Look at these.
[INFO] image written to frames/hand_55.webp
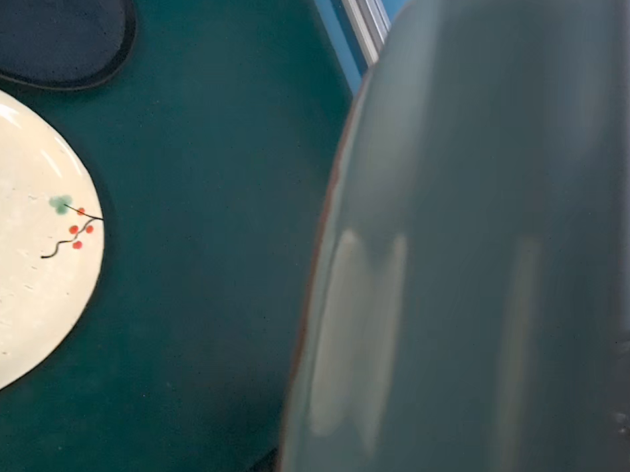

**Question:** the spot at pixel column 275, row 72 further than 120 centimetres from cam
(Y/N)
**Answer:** N.

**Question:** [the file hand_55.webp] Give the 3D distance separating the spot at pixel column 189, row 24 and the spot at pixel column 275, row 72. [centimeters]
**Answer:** 10.1

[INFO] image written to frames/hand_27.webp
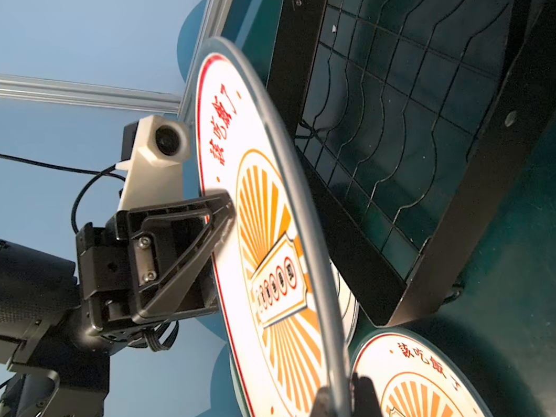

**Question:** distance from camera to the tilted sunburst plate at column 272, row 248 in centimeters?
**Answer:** 15.2

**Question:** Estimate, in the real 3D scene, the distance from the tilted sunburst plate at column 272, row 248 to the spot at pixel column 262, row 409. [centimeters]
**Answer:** 8.6

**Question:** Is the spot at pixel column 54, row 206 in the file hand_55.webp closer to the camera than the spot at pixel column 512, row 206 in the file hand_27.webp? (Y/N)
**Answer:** N.

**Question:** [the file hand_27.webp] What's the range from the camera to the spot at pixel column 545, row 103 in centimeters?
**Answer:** 16.2

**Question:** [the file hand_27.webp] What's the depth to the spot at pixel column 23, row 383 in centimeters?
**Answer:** 29.1

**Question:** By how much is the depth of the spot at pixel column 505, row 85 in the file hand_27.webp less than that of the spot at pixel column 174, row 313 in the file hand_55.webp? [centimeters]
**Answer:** 19.2

